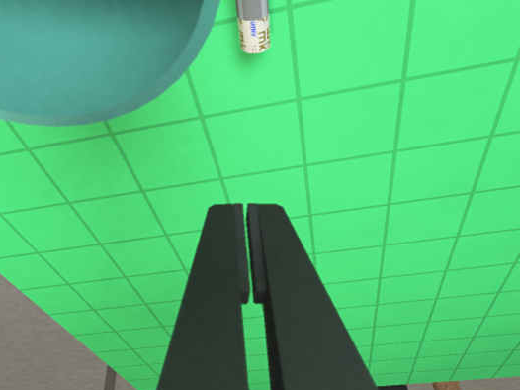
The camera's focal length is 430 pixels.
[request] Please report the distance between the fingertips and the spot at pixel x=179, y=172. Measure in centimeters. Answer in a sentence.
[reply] The gap from the gripper tips to the spot at pixel x=179, y=172 is around 17.5cm.
